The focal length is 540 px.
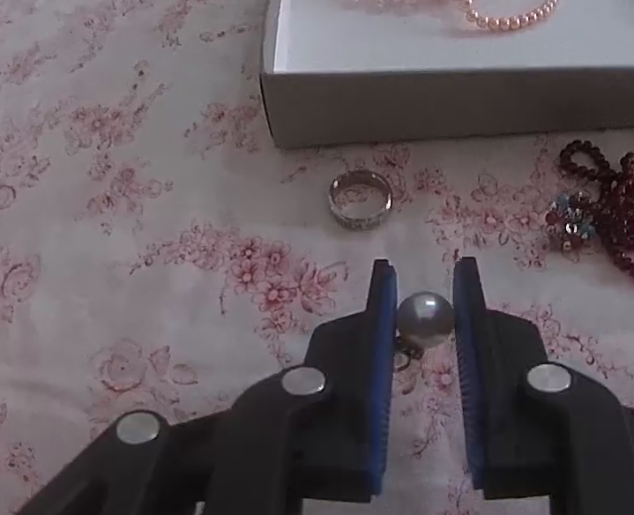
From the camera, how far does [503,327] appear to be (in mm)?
91

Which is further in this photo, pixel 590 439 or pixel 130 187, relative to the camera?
pixel 130 187

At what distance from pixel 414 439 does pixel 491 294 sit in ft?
0.17

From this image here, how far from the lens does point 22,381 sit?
155 millimetres

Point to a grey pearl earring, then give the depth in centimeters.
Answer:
(422, 318), 12.5 centimeters

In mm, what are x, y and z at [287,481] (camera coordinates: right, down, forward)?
(-5, 29, 66)

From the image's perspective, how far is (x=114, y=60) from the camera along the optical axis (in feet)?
0.78

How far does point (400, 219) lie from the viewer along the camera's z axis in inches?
6.89

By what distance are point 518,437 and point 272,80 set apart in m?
0.13

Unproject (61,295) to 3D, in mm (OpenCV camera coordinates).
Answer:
(-87, 17, 171)

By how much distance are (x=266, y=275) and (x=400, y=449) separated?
0.07 metres

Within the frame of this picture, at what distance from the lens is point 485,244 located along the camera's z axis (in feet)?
0.55

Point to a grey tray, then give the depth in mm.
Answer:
(567, 89), 165 mm

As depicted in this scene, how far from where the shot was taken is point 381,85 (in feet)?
0.55

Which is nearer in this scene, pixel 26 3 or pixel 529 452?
pixel 529 452

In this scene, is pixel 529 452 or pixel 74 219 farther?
pixel 74 219

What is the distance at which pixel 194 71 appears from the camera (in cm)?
22.5

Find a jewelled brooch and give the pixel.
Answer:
[571, 226]

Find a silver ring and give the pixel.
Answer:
[362, 197]

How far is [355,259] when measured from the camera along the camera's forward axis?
169 mm

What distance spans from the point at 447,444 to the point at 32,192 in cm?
17.5
